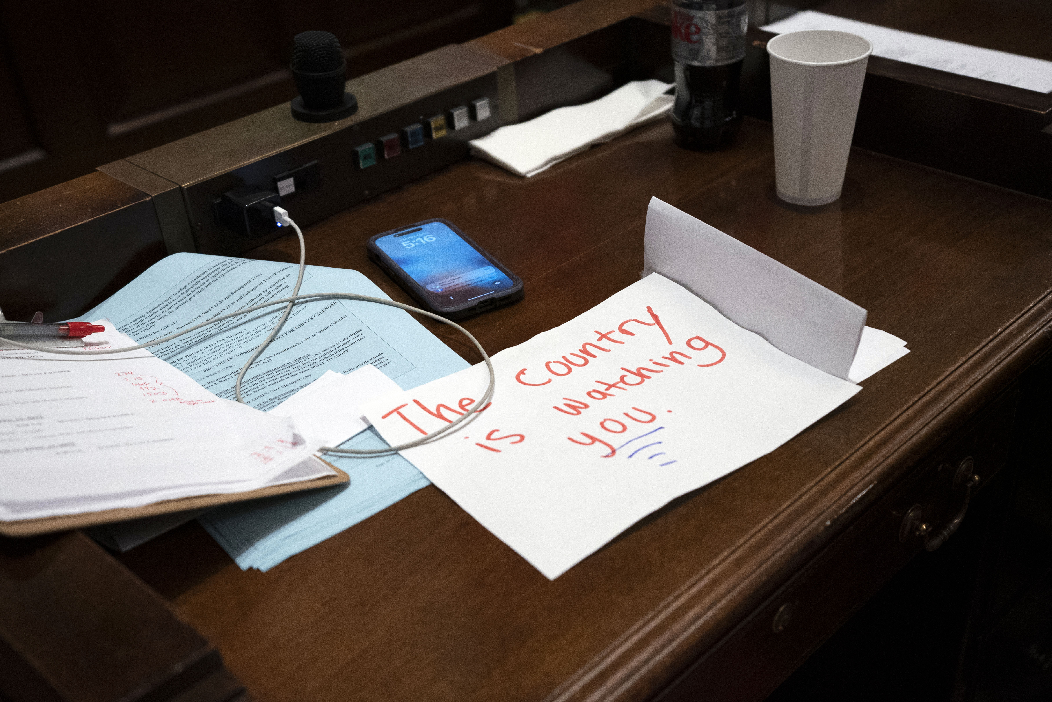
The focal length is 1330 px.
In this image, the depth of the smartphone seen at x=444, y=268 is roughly 42.2 in.
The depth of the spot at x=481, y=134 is 50.2 in.
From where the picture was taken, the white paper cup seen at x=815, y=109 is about 42.8 in away.
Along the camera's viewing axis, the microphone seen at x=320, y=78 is 45.3 in out.
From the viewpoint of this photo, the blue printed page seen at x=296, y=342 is 39.8 in away.
